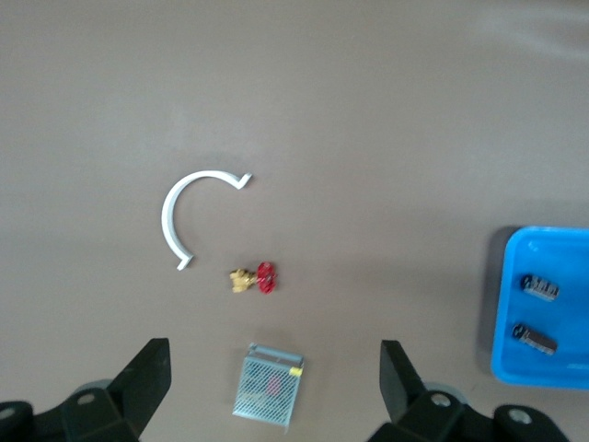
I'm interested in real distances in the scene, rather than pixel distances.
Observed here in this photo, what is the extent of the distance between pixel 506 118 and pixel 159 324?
68.5 centimetres

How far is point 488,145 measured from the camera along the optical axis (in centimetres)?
57.0

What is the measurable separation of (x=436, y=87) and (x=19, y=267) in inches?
31.19

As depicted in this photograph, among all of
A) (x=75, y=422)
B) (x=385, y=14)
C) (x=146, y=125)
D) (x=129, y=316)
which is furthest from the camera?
(x=129, y=316)

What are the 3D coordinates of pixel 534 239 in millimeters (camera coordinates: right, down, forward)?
(388, 24, 579)

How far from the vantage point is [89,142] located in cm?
60.9

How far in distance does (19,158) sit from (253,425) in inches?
25.09

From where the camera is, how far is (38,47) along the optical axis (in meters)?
0.593

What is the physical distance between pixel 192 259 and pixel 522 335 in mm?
566

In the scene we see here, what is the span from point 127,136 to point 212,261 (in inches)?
10.07

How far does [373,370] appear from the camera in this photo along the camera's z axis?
2.070 feet

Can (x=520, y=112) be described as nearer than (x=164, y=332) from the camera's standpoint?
Yes

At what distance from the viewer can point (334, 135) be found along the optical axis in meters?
0.583

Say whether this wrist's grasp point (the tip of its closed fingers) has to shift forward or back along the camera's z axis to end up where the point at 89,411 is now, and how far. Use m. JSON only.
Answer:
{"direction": "back", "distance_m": 0.065}

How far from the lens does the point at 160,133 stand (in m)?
0.599

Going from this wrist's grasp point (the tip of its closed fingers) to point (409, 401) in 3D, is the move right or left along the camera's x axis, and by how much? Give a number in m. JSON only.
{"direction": "right", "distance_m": 0.046}

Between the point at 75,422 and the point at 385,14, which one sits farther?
the point at 385,14

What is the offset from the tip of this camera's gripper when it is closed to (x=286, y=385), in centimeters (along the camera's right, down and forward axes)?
(-0.8, 21.1, 44.2)

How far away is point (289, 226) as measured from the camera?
607mm

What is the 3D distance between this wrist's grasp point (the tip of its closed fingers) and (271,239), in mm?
450

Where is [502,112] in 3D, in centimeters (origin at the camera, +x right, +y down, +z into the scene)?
(32.7, -17.8, 56.2)

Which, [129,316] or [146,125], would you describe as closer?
[146,125]

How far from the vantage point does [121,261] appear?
2.079ft

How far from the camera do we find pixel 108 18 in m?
0.580

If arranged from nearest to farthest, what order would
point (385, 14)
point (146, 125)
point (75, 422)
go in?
1. point (75, 422)
2. point (385, 14)
3. point (146, 125)

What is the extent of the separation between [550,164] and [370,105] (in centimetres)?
30.5

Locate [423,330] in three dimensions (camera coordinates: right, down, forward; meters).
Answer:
(0.219, 0.182, 0.616)
